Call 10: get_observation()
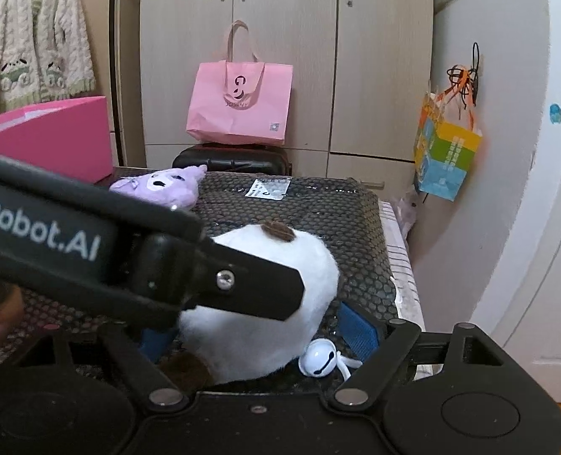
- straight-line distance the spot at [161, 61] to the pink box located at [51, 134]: 87.3 centimeters
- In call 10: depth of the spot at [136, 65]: 116.6 centimeters
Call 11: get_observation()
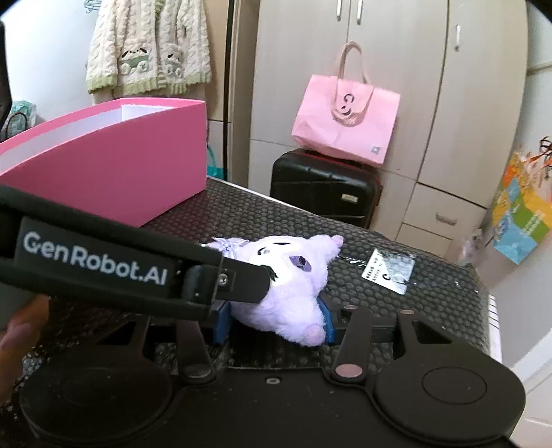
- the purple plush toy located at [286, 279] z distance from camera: 12.9 centimeters
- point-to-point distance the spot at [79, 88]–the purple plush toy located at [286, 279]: 165.4 centimeters
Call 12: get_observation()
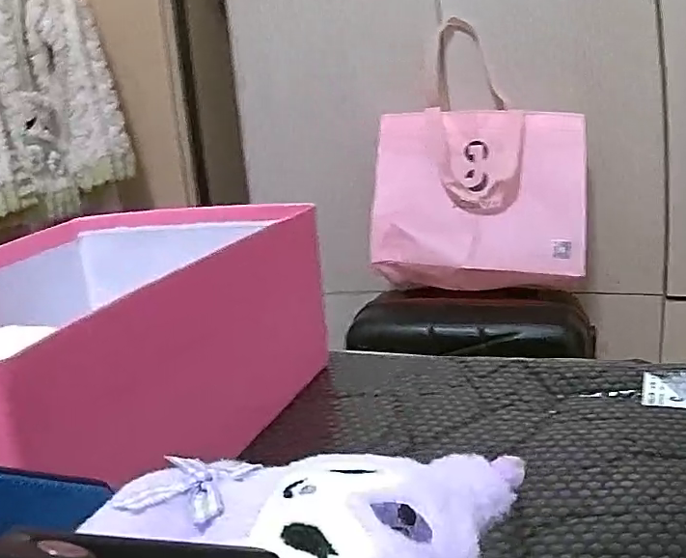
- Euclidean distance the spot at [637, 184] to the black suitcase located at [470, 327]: 38.8 centimeters
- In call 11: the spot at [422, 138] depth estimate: 75.2 centimeters
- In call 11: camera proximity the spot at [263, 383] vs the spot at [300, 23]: The spot at [263, 383]
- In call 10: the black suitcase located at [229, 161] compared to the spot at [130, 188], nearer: The spot at [130, 188]
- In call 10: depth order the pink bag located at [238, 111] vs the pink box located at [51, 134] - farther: The pink bag
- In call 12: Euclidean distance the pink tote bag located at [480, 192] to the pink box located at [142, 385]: 82.6 centimeters
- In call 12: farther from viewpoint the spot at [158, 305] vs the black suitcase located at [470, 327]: The black suitcase located at [470, 327]
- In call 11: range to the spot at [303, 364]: 14.5 centimeters
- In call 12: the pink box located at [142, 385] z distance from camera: 29.0 centimeters
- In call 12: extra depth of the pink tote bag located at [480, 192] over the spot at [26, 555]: 97.4 centimeters
